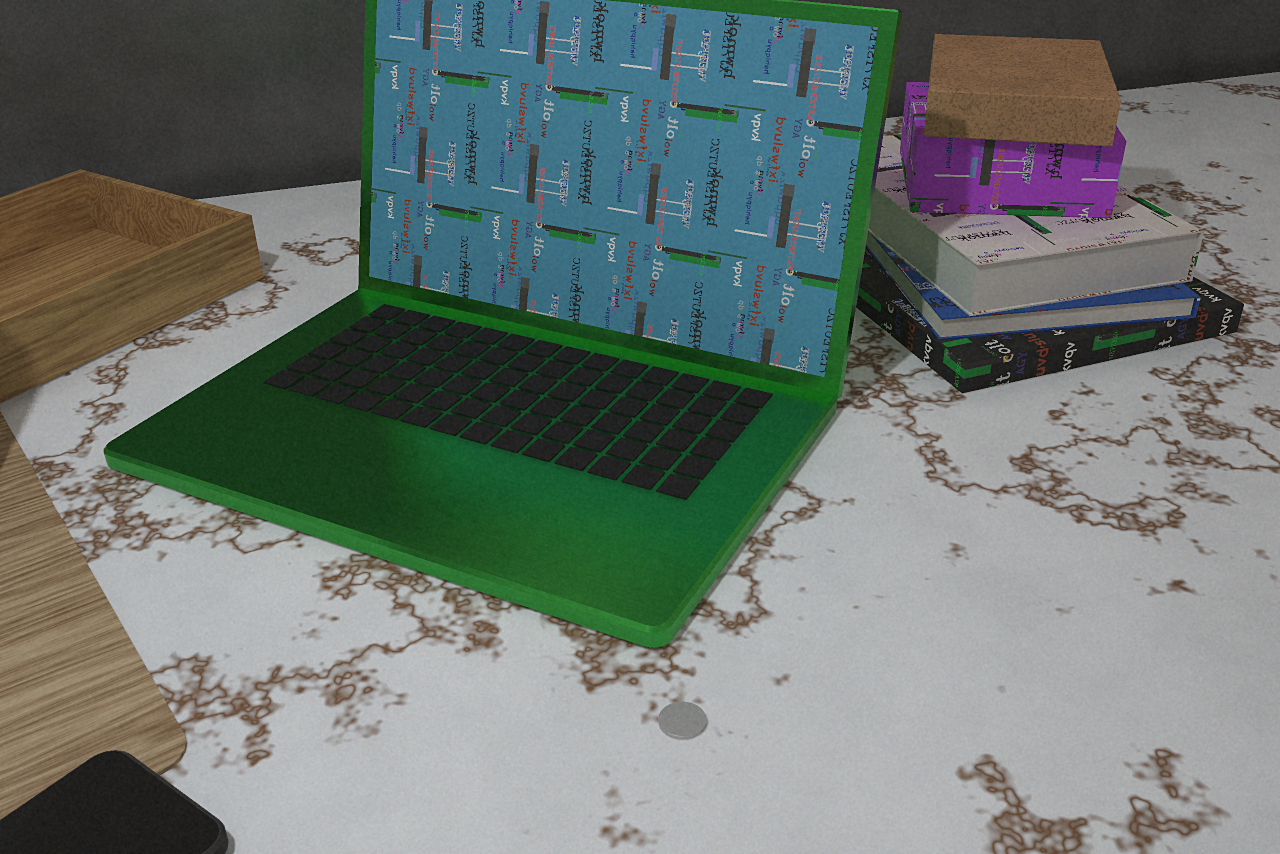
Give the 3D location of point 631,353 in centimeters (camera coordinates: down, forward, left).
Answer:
(-4.3, 70.9, 0.5)

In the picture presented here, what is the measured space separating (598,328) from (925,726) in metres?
0.33

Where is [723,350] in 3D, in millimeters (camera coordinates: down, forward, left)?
(-43, 687, -47)

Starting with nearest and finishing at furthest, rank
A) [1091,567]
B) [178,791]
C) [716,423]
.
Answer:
[178,791], [1091,567], [716,423]

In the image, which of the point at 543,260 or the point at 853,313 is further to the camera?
the point at 543,260

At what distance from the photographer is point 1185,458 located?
627 millimetres

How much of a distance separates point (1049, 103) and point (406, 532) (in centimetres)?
43.0

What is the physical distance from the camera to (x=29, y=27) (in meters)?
0.90

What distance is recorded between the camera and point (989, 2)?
1.12m

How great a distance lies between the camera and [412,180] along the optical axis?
2.471ft

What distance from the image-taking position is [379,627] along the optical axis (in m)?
0.53

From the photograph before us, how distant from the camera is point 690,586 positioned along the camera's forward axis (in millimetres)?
526

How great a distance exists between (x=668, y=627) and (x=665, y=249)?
10.16 inches

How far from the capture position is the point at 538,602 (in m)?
0.53

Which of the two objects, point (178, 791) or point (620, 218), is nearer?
point (178, 791)

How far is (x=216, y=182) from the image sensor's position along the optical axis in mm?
995

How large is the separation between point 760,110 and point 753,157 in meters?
0.03

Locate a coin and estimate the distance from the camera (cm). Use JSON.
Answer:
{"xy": [682, 720], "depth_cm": 47.2}
